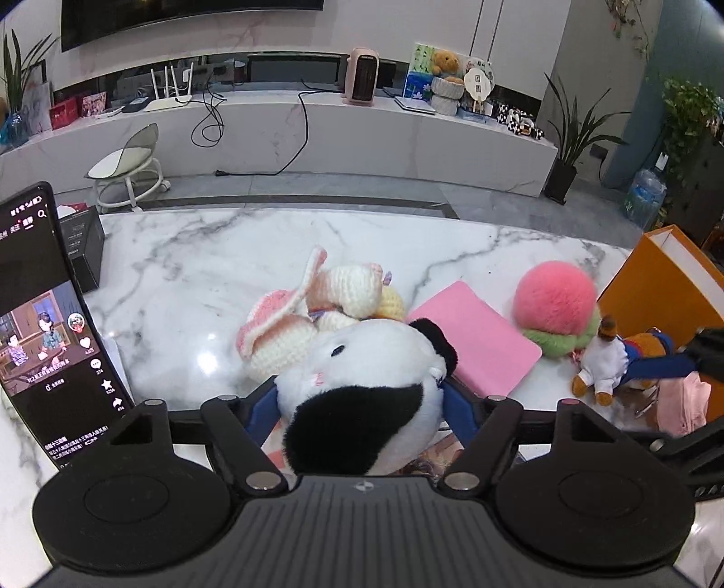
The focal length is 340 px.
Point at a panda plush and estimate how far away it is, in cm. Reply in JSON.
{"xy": [360, 405], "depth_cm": 11.1}
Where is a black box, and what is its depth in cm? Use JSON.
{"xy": [84, 235], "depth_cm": 24.5}
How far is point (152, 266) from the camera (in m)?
0.29
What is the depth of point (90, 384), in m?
0.13
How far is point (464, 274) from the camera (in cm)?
35.0
